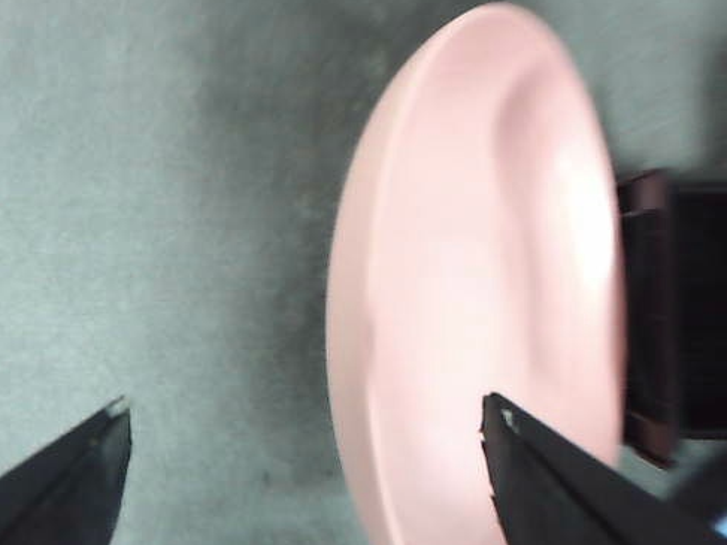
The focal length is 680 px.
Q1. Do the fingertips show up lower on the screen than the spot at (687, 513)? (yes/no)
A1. no

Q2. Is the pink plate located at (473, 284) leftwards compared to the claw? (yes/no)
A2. no

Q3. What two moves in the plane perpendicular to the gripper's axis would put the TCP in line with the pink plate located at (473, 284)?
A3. right 6.4 cm; down 3.3 cm

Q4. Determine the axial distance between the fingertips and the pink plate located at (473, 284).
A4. 13.9 cm

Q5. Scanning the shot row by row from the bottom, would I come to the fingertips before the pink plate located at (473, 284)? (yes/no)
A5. yes

